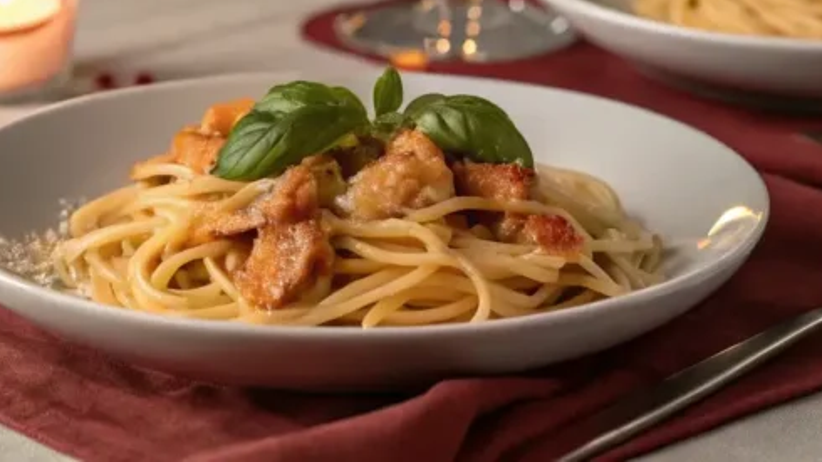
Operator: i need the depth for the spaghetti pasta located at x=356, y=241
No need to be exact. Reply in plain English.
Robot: About 106 cm from the camera.
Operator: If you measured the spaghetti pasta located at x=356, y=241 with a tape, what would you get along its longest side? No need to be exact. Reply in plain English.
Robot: around 17 cm
